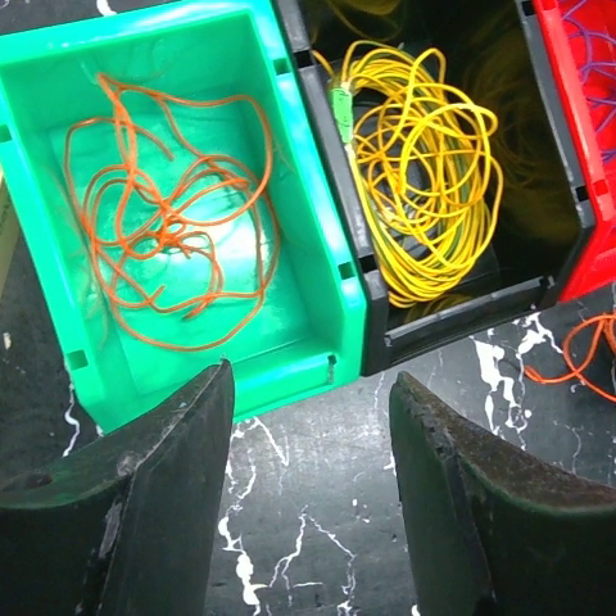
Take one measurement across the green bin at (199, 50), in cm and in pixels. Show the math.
Real size ≈ 11.8 cm
Edges: (32, 254), (319, 162)
Size in pixels = √((319 − 32)² + (254 − 162)²) = 301 px
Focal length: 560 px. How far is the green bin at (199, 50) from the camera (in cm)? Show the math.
Depth = focal length × real size ÷ size in pixels = 560 × 11.8 ÷ 301 = 22.0 cm
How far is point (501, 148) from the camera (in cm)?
29.7
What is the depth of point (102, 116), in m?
0.268
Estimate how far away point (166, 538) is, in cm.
8.6
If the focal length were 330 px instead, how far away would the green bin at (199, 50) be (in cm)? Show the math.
Depth = focal length × real size ÷ size in pixels = 330 × 11.8 ÷ 301 = 12.9 cm
